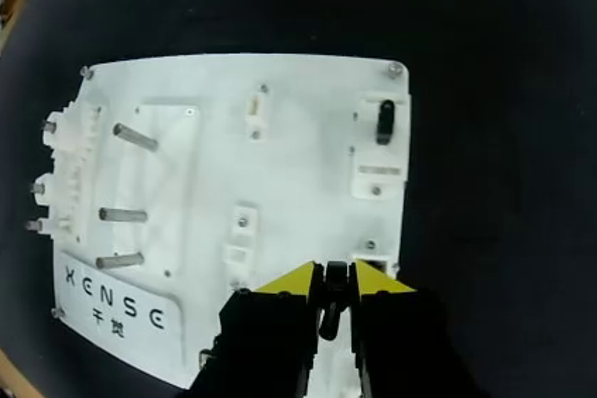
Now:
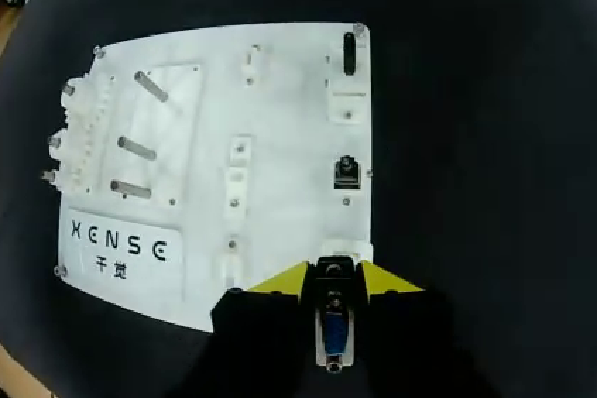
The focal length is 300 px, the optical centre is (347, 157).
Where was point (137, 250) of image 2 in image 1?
[133, 313]
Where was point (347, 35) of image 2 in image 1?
[386, 104]
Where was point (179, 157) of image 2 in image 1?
[174, 222]
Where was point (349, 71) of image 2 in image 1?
[382, 140]
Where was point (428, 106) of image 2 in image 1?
[471, 177]
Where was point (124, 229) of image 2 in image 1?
[119, 288]
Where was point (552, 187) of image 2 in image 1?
[589, 265]
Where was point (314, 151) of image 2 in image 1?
[332, 233]
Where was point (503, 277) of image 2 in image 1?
[522, 361]
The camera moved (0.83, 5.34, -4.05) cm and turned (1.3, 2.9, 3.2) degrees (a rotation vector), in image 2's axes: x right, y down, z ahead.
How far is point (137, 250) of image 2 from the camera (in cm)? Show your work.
In image 1: (133, 313)
Lens distortion: too large to triangulate
Estimated depth: about 18.6 cm
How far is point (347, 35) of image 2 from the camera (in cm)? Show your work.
In image 1: (386, 104)
Lens distortion: too large to triangulate
Estimated depth: about 17.5 cm
